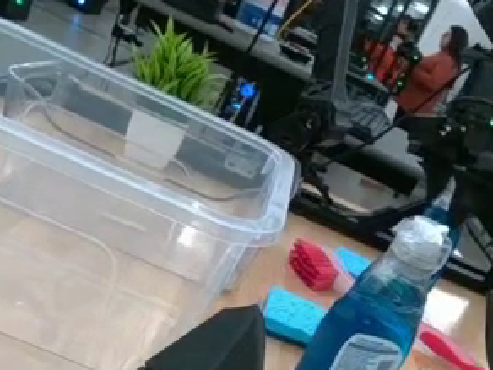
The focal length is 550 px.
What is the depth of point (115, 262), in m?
0.257
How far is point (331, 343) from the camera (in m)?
0.347
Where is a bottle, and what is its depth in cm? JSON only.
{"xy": [365, 337], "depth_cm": 34.2}
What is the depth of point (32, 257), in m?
0.259
